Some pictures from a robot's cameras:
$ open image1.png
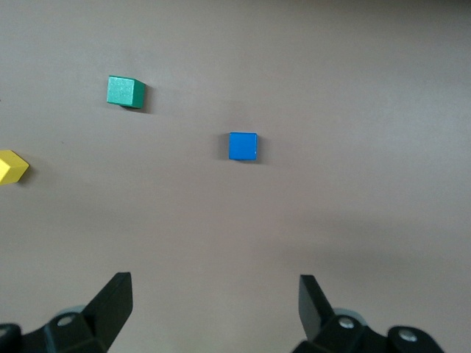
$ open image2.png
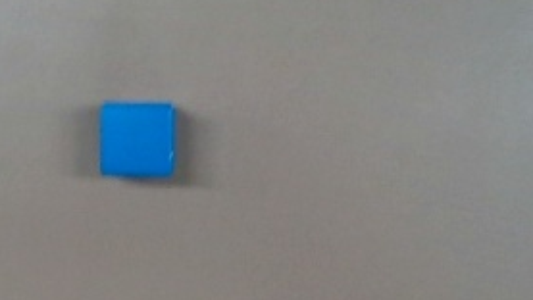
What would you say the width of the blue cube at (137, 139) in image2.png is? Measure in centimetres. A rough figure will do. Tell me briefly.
It measures about 5 centimetres.
